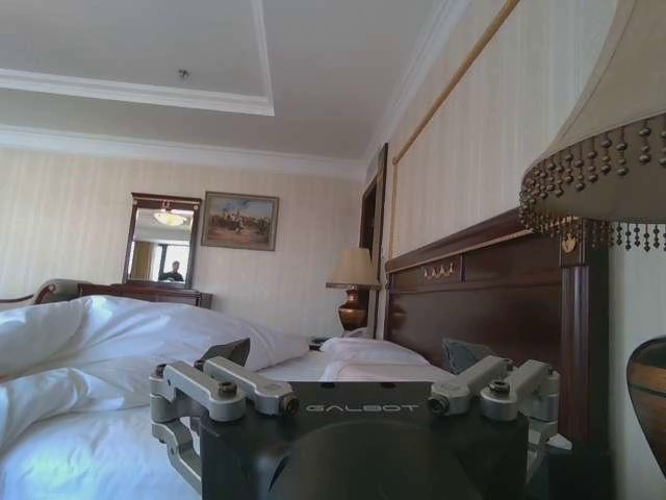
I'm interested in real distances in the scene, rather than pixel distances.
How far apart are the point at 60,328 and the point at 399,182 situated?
2.31m

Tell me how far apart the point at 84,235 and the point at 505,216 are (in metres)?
4.39

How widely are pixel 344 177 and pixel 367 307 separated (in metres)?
1.69

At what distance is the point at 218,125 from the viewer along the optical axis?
3.92 metres

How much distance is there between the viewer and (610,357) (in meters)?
0.84

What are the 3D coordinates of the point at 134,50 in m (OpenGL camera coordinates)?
(-1.429, 1.497, -2.983)

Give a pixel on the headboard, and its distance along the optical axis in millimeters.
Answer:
(480,302), 1379 millimeters

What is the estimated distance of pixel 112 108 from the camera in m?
3.71

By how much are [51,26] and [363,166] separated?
300.8cm

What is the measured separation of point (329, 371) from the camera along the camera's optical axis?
1501mm

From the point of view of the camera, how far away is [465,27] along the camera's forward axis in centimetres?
186.2

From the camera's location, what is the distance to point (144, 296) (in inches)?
150.27

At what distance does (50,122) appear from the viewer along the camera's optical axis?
4.12m

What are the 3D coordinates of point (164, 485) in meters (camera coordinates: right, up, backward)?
(-0.311, -0.444, -0.769)

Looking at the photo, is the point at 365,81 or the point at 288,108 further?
the point at 288,108

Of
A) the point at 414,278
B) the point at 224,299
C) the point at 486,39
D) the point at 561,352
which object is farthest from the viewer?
the point at 224,299

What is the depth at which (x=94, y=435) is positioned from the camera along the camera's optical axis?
0.84 meters

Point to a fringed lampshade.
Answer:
(597, 134)

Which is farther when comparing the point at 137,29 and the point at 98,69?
the point at 98,69
